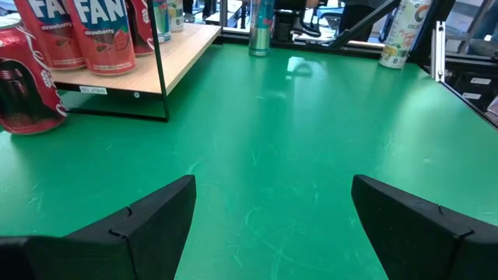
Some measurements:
Suppose the image is rotated 180 degrees. Which of the canned beverage at <32, 108> or the red can at <141, 28> would end up nearer the bottom edge?
the red can

If this photo were rotated a quarter turn counterclockwise, would the canned beverage at <32, 108> end up above or below the red can at <141, 28>?
below

With scissors working down from the picture's top, which of the red can at <141, 28> or the canned beverage at <32, 108> do they reach first?
the red can

Would the canned beverage at <32, 108> survive a crop that discards everything to the left of the gripper?
no

